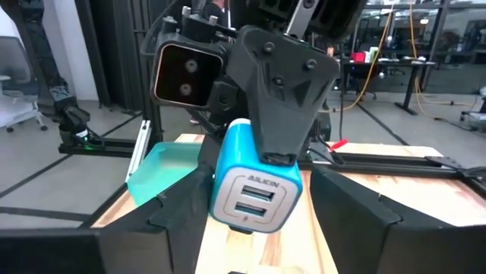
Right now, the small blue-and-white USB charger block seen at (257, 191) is 18 millimeters from the gripper tips.
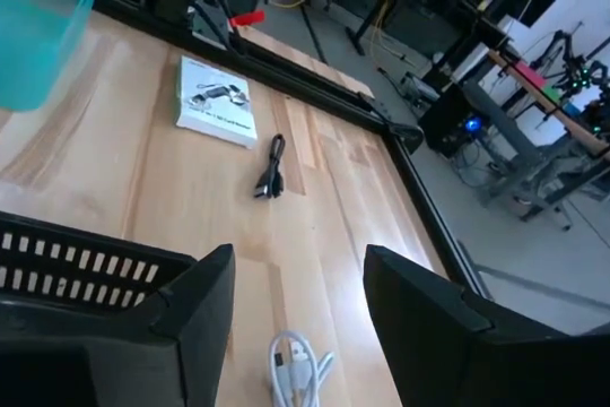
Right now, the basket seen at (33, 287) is 162 millimeters from the gripper tips.
